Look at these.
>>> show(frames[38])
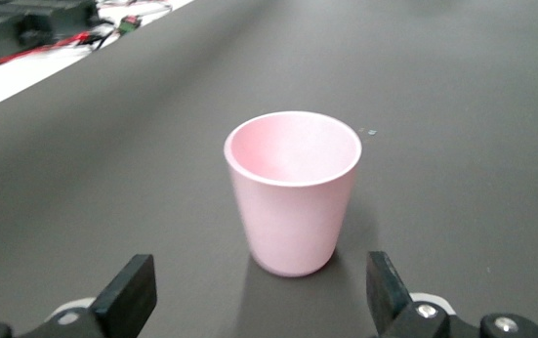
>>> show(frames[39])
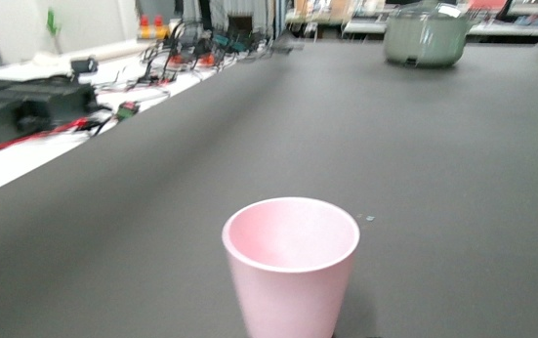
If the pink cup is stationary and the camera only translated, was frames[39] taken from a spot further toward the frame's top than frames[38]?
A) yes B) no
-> A)
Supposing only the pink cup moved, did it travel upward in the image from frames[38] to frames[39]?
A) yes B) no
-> B)
